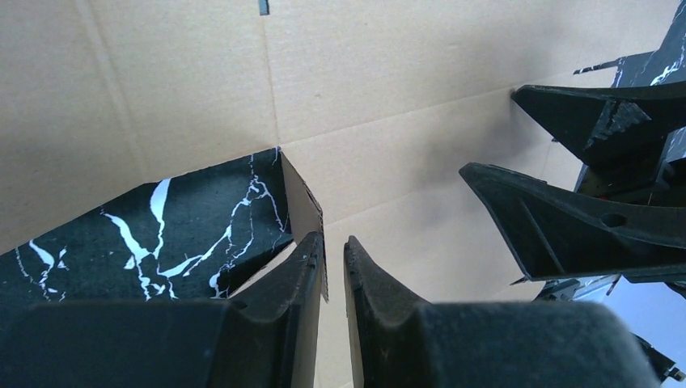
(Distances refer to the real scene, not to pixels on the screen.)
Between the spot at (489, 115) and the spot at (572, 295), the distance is 0.426 meters.
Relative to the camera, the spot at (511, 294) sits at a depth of 0.429 meters.
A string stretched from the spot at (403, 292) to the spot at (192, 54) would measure 0.123 meters.
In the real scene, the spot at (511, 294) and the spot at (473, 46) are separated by 0.330 meters, point to point.
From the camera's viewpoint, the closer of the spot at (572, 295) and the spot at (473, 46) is the spot at (473, 46).
